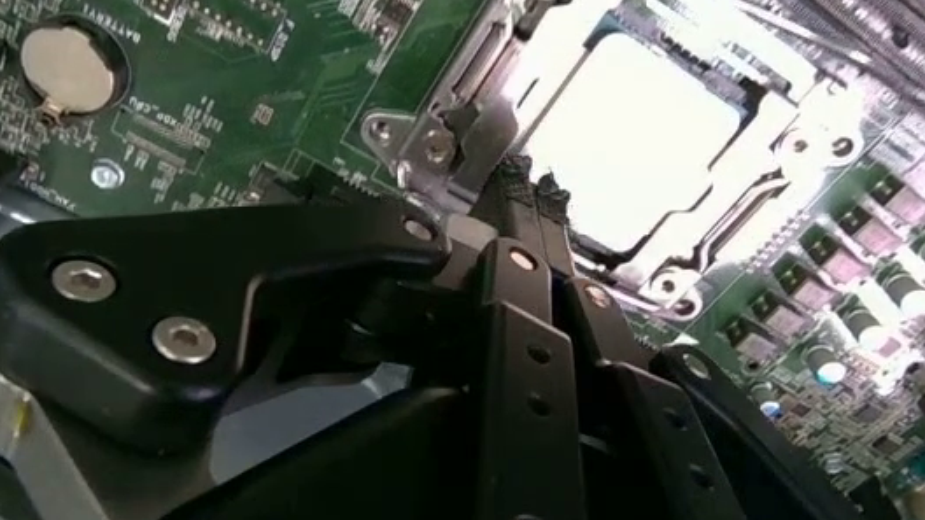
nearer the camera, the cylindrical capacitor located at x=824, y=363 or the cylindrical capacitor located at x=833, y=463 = cylindrical capacitor located at x=824, y=363
